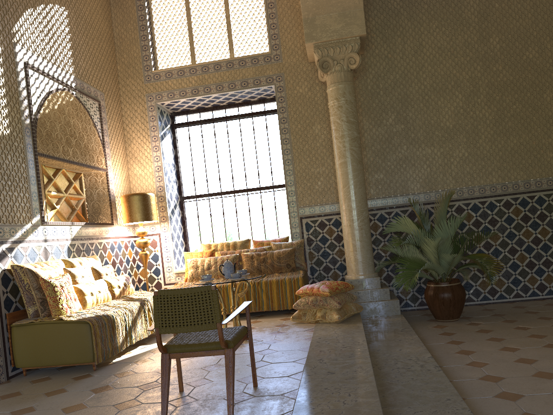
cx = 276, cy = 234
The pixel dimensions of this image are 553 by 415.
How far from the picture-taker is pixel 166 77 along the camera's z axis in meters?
11.1

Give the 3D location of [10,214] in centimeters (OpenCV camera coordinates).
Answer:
(-393, -30, 707)

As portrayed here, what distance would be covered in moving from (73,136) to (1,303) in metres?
3.63

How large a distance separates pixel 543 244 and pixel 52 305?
9.43 metres

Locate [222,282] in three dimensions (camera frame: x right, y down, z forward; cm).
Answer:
(-81, 73, 723)

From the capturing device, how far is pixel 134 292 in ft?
29.8

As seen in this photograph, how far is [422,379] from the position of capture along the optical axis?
17.6 ft

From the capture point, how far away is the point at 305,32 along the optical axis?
9.58m

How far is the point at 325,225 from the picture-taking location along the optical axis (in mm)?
10684

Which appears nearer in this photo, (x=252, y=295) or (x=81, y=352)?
(x=81, y=352)

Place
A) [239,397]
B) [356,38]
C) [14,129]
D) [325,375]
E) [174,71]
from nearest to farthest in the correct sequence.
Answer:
[239,397] → [325,375] → [14,129] → [356,38] → [174,71]

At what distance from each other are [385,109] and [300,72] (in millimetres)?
2066

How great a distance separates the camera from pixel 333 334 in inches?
288

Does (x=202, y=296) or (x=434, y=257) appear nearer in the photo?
(x=202, y=296)

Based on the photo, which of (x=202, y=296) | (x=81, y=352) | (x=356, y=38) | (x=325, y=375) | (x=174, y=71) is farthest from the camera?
(x=174, y=71)

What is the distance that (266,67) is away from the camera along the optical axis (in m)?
10.8

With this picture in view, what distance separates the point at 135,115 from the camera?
1125 cm

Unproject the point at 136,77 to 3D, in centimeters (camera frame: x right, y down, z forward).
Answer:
(-328, -367, 1122)

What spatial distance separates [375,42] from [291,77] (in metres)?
1.98

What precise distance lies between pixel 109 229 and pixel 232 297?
3733 mm

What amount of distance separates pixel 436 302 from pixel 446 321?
0.44 meters

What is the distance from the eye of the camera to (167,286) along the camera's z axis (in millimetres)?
11194
